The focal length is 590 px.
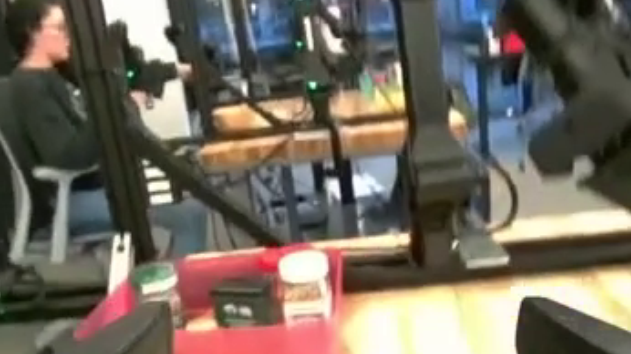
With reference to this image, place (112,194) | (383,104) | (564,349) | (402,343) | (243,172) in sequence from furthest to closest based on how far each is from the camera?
1. (383,104)
2. (243,172)
3. (112,194)
4. (402,343)
5. (564,349)

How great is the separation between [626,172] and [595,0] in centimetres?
10.7

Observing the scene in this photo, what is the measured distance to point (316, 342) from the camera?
521mm

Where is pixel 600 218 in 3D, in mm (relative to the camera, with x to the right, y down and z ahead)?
(391, 57, 819)

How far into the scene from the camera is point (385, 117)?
71.52 inches

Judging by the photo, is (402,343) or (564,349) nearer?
(564,349)

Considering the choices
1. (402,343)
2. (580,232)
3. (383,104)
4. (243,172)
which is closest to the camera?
(402,343)

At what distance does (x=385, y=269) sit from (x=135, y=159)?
324 millimetres

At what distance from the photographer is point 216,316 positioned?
0.572 metres

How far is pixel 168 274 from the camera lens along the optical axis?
1.861ft

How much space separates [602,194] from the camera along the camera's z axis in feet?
1.109

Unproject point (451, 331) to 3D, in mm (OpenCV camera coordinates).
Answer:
(140, 159, 604)

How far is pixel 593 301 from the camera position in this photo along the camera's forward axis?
24.51 inches

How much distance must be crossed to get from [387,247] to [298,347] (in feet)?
0.987

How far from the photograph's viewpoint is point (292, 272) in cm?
54.3

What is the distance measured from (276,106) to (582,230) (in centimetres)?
139.1

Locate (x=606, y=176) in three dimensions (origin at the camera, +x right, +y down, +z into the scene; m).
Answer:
(0.160, 0.000, 0.331)

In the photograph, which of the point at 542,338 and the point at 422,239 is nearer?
the point at 542,338

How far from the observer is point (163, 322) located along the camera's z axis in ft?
0.319

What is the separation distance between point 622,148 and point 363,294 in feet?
1.416

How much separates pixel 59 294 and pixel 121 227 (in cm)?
16.5

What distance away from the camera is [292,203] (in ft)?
8.982

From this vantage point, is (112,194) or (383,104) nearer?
(112,194)
